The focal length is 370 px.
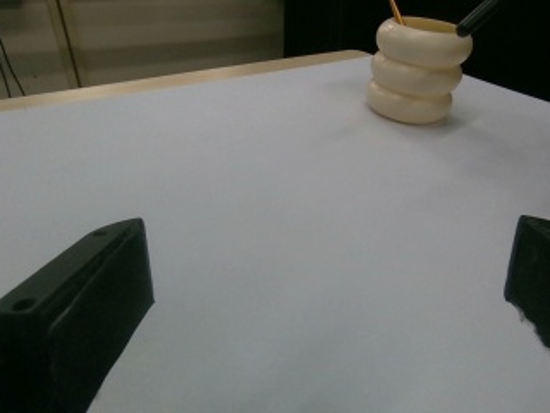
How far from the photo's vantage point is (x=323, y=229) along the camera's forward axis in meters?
0.264

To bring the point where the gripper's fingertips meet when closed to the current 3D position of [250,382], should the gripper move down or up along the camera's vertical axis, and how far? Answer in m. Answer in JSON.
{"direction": "down", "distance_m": 0.074}

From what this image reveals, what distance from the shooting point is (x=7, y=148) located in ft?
1.062

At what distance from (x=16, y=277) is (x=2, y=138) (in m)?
0.184

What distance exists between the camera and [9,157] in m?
0.314

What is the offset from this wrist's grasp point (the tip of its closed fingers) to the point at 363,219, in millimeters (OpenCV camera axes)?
(52, 2, 164)

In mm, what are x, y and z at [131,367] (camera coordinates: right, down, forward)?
(-67, 75, 176)

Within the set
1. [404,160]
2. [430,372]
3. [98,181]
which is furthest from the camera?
[404,160]

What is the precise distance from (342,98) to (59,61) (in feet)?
4.161

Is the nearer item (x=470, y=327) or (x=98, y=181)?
(x=470, y=327)

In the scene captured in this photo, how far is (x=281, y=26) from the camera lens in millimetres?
1827

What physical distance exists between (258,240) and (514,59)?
0.976m

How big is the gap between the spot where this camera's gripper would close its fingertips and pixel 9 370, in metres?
0.080

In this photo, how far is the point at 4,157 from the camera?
12.36 inches

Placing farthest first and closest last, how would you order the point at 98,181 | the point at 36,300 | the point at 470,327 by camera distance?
the point at 98,181, the point at 470,327, the point at 36,300

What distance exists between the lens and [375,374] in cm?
17.9

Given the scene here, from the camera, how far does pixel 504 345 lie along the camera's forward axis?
0.643ft

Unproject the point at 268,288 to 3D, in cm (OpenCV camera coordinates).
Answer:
(-0.3, 4.8, 21.9)

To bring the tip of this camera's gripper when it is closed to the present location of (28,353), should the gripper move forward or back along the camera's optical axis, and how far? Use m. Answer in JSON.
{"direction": "back", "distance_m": 0.056}

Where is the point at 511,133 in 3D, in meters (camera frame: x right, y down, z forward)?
(0.277, -0.086, 0.423)

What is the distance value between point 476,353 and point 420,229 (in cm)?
10.0

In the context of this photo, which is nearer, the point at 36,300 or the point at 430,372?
the point at 36,300

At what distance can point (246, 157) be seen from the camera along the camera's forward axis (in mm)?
339

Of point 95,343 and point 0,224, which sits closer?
point 95,343

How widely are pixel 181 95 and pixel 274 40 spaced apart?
5.133 feet

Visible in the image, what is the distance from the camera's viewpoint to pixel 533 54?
86.1 cm

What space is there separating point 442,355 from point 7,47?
151.8 cm
